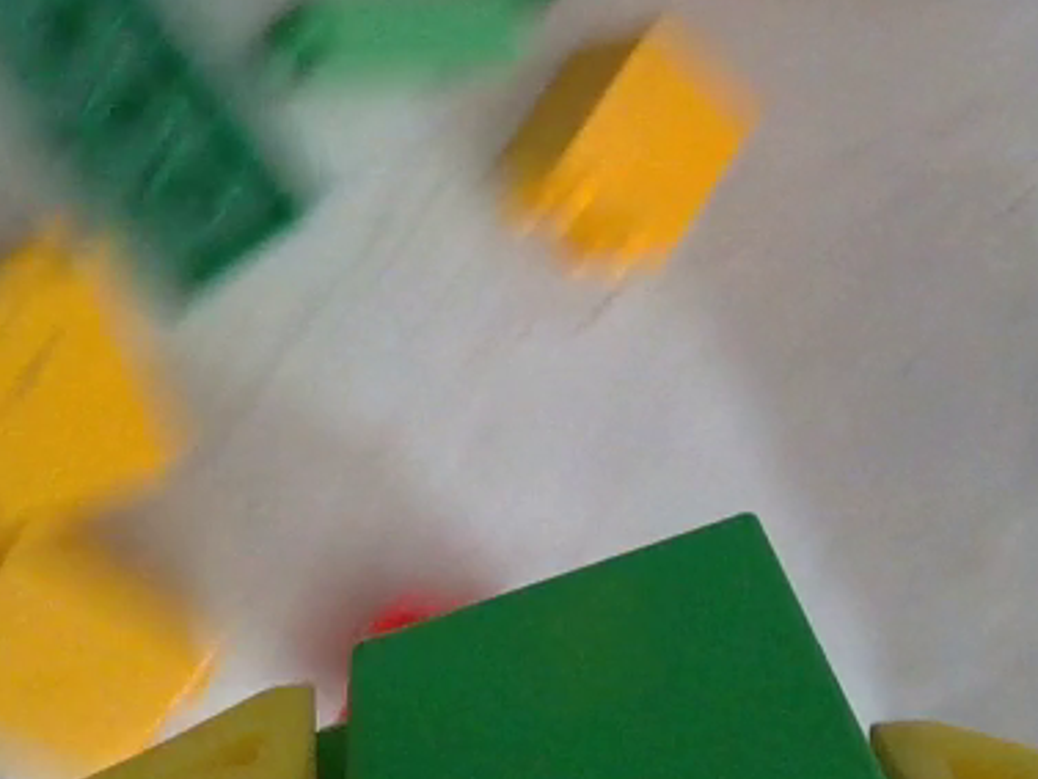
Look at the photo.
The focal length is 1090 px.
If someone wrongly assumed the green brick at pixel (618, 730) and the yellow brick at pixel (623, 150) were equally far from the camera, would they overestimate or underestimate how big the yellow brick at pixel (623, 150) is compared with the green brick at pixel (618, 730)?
underestimate
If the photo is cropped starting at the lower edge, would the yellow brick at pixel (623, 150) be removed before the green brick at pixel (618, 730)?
no
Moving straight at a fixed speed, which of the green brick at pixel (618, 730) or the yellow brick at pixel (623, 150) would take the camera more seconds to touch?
the yellow brick
